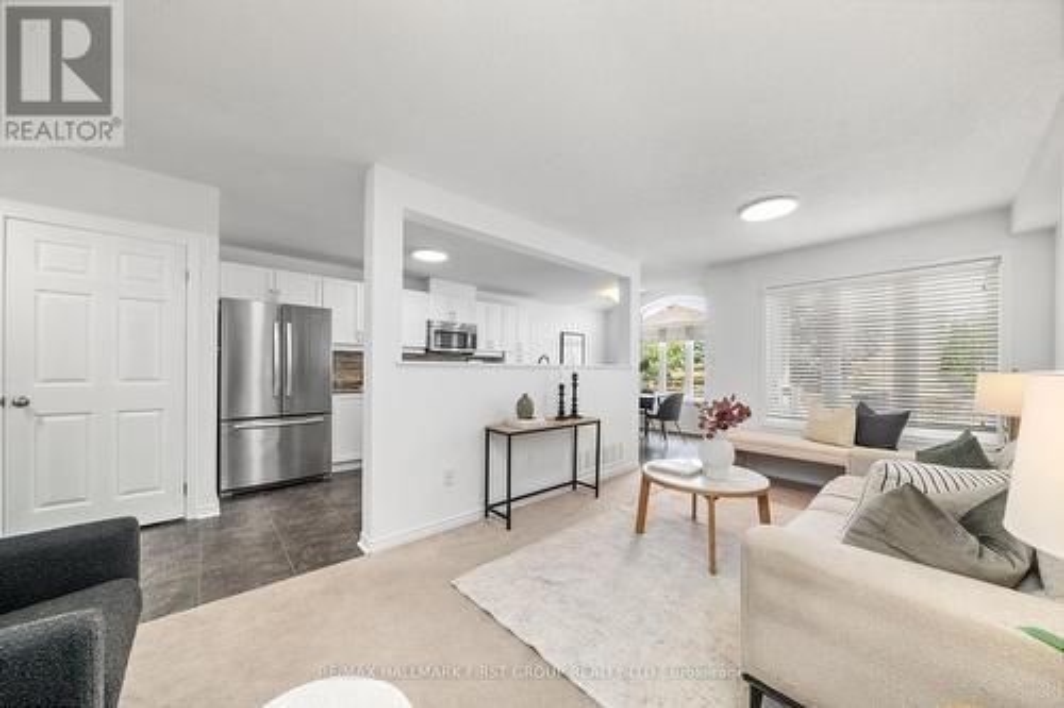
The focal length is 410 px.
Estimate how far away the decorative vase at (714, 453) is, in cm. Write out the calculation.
Edges: (716, 434), (716, 479)
True span ≈ 27.6 cm
Span in pixels = 479 − 434 = 45 px
Depth = focal length × true span / span in pixels = 410 × 27.6 / 45 = 251.5 cm
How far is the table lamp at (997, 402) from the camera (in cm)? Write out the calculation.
Edges: (1011, 371), (1011, 440)
True span ≈ 39.9 cm
Span in pixels = 440 − 371 = 69 px
Depth = focal length × true span / span in pixels = 410 × 39.9 / 69 = 237.1 cm
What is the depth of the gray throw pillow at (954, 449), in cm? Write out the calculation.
Edges: (915, 458), (992, 463)
True span ≈ 36.8 cm
Span in pixels = √((992 − 915)² + (463 − 458)²) = 77 px
Depth = focal length × true span / span in pixels = 410 × 36.8 / 77 = 195.9 cm
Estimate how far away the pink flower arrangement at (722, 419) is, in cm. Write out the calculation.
Edges: (699, 427), (750, 406)
True span ≈ 34.4 cm
Span in pixels = √((750 − 699)² + (427 − 406)²) = 55 px
Depth = focal length × true span / span in pixels = 410 × 34.4 / 55 = 256.4 cm
